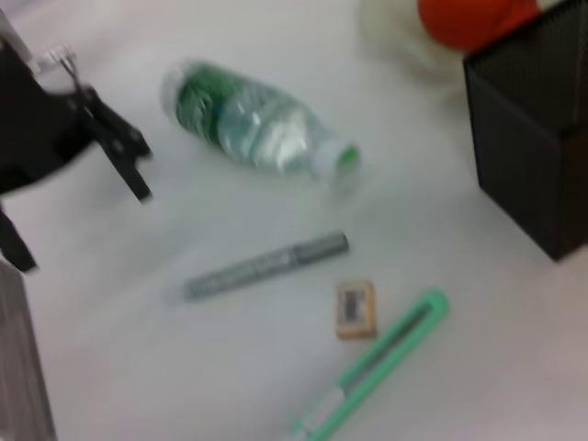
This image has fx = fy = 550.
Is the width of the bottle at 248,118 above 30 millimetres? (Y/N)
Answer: Y
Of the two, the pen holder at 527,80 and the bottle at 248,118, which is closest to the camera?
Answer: The pen holder
